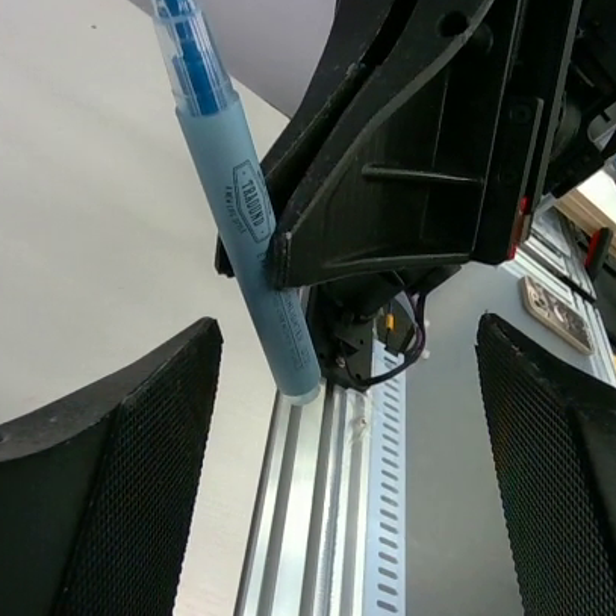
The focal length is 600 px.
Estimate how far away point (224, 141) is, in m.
0.10
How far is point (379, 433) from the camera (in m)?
0.50
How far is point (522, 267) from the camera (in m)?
0.92
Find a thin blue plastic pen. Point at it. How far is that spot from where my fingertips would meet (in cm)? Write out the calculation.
Where the fingertips would meet: at (343, 330), depth ≈ 14.9 cm
Thin blue plastic pen: at (212, 120), depth ≈ 9.4 cm
Forward = object depth − fingertip depth = 9.4 − 14.9 = -5.5 cm
Right of the fingertips ≈ -2.0 cm
Down from the fingertips ≈ -4.0 cm
Total distance = √(forward² + right² + down²) = √((-5.5)² + (-2.0)² + (-4.0)²) = 7.1 cm
